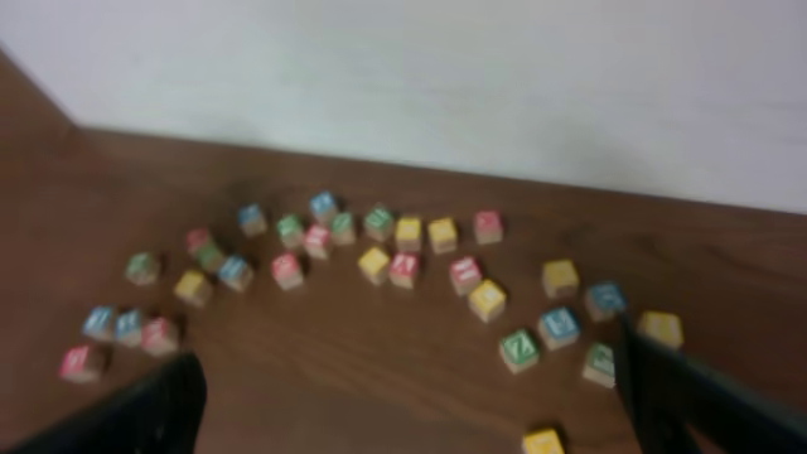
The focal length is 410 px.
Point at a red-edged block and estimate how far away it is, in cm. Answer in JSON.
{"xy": [467, 275], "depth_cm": 48.9}
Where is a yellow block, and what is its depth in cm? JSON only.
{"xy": [373, 260], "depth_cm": 52.3}
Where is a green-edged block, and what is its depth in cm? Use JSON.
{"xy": [520, 347], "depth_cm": 43.0}
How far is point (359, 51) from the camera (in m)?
0.517
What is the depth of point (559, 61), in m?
0.447
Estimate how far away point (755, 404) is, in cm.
6.2
